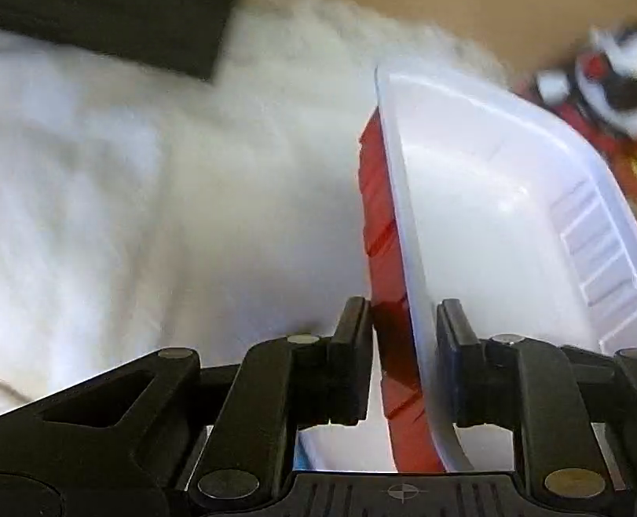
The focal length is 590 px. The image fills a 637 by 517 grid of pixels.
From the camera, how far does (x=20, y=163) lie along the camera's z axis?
0.364 metres

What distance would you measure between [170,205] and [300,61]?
0.178 meters

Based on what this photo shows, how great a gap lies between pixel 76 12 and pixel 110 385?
1.166 ft

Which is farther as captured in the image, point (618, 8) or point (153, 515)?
point (618, 8)

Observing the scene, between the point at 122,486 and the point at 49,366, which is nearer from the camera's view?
the point at 122,486

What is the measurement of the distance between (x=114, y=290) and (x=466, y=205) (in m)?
0.249

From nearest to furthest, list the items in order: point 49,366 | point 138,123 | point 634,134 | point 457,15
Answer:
1. point 49,366
2. point 138,123
3. point 634,134
4. point 457,15

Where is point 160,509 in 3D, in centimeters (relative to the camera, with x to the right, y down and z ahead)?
(-1.8, 2.9, 6.1)

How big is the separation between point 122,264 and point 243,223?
116mm

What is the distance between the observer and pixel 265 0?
1.522 feet

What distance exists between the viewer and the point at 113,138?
398 mm

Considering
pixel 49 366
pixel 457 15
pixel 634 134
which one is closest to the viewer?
pixel 49 366

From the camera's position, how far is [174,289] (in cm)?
41.2

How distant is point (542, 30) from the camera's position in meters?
0.521

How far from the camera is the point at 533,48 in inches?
21.19

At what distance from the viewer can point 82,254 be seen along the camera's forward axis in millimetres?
366

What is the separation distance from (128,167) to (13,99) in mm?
100

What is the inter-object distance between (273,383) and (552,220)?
0.562 ft

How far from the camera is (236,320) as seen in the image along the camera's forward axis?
429mm

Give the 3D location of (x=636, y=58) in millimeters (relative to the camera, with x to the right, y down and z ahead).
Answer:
(259, -159, 410)

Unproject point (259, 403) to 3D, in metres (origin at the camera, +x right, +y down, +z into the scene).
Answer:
(-0.009, 0.021, 0.085)

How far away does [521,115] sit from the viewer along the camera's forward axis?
21.1 cm

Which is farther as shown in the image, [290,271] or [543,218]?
[290,271]
